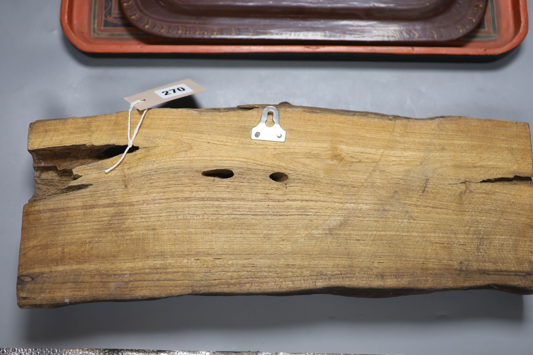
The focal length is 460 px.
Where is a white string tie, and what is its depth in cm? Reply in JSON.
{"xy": [129, 130], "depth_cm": 45.7}
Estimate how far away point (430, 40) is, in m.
0.546
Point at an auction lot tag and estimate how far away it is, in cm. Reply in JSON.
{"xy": [166, 93], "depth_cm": 48.5}
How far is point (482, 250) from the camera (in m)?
0.444
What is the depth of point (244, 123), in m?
0.463
